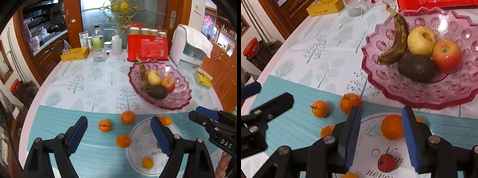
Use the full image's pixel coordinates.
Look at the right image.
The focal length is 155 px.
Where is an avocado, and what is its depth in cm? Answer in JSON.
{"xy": [417, 68], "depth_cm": 28.6}
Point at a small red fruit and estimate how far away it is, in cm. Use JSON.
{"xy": [386, 162], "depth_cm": 21.6}
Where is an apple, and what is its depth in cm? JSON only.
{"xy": [447, 55], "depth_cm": 28.5}
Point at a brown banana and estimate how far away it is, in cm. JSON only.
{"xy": [398, 39], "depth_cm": 34.7}
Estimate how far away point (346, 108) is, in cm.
29.3
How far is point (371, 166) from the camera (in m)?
0.24
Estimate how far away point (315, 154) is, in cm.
6.4
